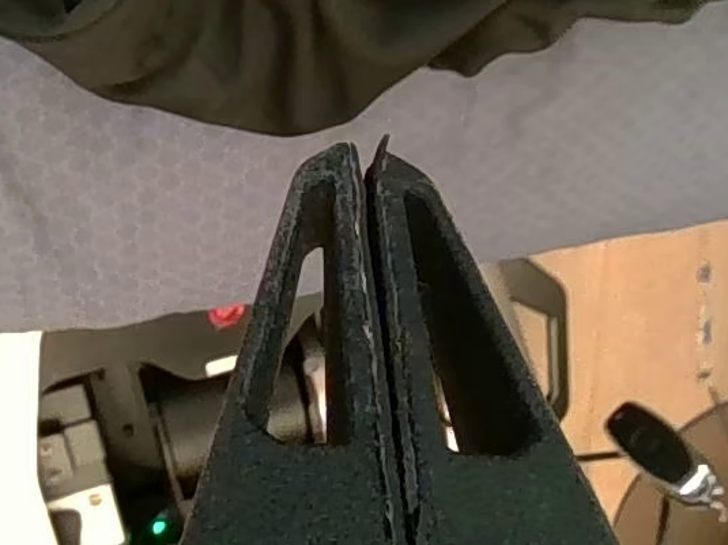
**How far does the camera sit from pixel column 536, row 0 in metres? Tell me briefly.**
The camera depth at pixel column 536, row 0 is 0.236 meters.

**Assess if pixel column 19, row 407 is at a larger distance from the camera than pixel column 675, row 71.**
yep

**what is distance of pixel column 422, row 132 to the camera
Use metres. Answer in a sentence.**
Looking through the camera, pixel column 422, row 132 is about 0.274 meters away.

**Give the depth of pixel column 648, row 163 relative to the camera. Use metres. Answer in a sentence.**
The distance from the camera to pixel column 648, row 163 is 0.317 meters.

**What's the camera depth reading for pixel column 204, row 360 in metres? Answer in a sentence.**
Pixel column 204, row 360 lies at roughly 0.652 meters from the camera.

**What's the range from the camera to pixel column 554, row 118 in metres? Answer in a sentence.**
Pixel column 554, row 118 lies at roughly 0.289 meters from the camera.

